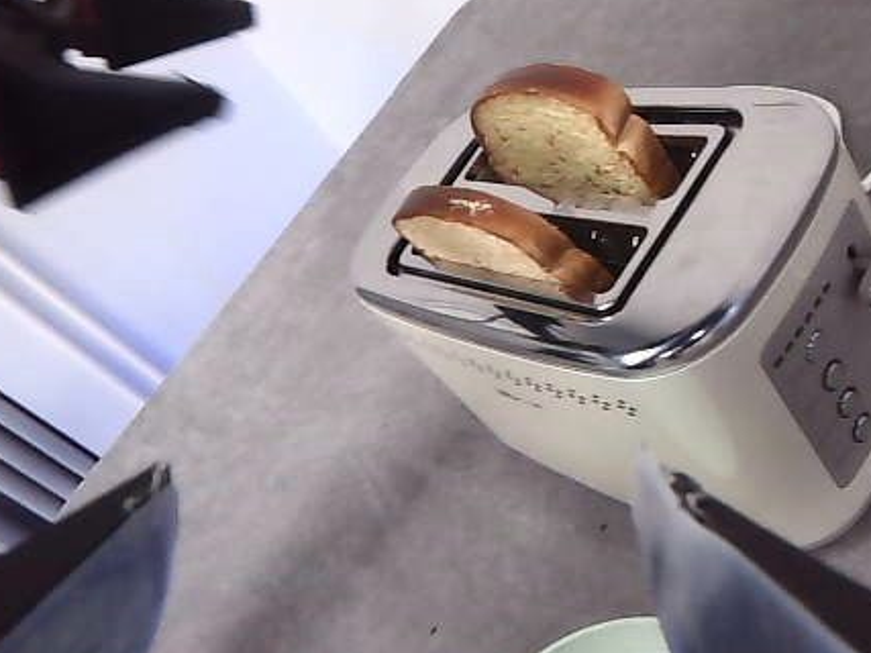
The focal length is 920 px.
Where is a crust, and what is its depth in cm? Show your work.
Position in the image: (457, 205)
Endpoints: (406, 198), (609, 274)
Apparent size = sqrt((609 - 406)^2 + (274 - 198)^2) = 217 px
Real size: about 10.1 cm
Depth = focal length * real size / apparent size = 920 * 10.1 / 217 = 42.8 cm
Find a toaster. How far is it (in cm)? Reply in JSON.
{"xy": [755, 347], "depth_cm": 35.7}
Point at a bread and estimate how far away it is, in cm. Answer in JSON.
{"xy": [555, 127], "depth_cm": 43.9}
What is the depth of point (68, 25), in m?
0.40
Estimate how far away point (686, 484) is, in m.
0.12
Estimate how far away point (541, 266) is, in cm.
39.5
